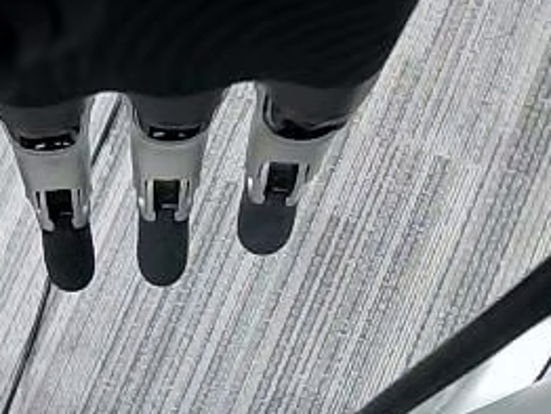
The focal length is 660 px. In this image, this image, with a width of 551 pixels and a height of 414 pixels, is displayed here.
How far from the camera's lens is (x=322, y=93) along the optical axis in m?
0.13

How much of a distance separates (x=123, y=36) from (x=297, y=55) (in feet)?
0.09

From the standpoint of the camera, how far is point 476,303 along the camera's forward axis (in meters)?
0.65

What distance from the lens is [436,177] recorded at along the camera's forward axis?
672 mm

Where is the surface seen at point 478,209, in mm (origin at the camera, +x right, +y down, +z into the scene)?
(175, 8, 672)

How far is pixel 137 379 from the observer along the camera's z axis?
1.865 feet

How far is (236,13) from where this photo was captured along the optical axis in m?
0.09

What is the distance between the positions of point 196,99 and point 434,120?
0.58 metres

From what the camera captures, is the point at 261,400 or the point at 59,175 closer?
the point at 59,175

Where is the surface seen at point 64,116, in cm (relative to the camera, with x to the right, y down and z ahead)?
(-4.6, -2.1, 14.8)

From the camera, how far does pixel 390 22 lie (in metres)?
0.10

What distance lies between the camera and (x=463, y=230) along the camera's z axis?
2.176ft

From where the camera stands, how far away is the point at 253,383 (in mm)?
586

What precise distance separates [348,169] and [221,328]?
186mm

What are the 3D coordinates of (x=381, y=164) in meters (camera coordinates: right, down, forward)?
(0.091, -0.034, 0.667)

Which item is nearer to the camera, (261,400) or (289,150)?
(289,150)

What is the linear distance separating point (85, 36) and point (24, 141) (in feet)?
0.27

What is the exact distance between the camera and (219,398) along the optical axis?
577 millimetres

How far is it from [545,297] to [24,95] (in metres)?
0.09

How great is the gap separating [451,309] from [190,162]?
19.83 inches
